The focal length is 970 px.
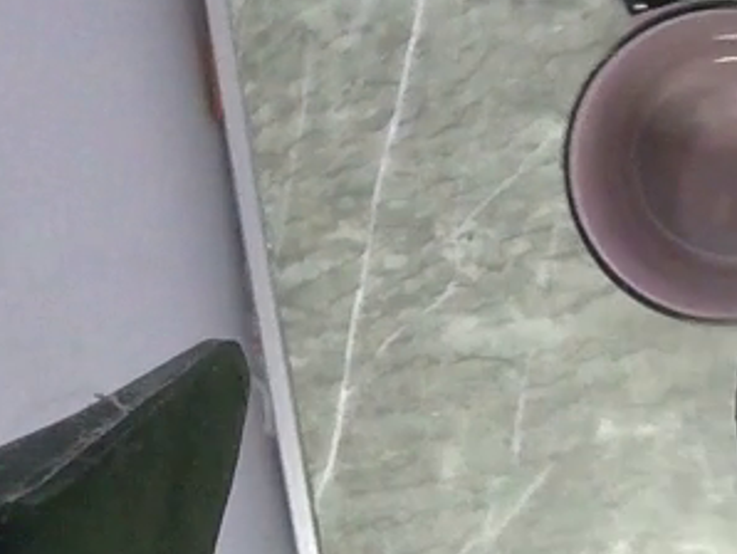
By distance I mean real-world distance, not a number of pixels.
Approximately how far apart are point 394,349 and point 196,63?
162 millimetres

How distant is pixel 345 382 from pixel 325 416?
0.060ft

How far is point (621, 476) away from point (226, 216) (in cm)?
21.0

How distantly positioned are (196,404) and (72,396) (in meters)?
0.23

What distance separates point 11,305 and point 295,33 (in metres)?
0.15

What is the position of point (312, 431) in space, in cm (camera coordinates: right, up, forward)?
(-2.2, -6.5, 42.0)

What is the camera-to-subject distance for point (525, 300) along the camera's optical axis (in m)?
0.37

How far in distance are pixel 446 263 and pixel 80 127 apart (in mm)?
148

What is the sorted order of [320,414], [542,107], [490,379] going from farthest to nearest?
[320,414]
[490,379]
[542,107]

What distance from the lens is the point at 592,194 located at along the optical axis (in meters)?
0.28

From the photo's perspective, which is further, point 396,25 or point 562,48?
point 396,25

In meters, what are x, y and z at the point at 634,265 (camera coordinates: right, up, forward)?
(0.078, 0.003, 0.277)

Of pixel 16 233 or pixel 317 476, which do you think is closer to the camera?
pixel 16 233

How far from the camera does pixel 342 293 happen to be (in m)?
0.41

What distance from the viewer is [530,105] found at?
362 mm

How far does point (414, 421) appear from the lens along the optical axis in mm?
399

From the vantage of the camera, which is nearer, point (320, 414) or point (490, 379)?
point (490, 379)

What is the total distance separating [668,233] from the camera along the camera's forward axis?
338mm

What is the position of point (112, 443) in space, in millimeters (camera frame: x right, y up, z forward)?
(-28, -19, 114)

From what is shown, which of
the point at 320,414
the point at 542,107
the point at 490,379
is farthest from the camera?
the point at 320,414

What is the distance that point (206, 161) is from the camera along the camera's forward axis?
44.4 cm

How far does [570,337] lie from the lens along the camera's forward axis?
1.204 ft

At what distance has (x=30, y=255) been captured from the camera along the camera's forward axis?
1.147 ft
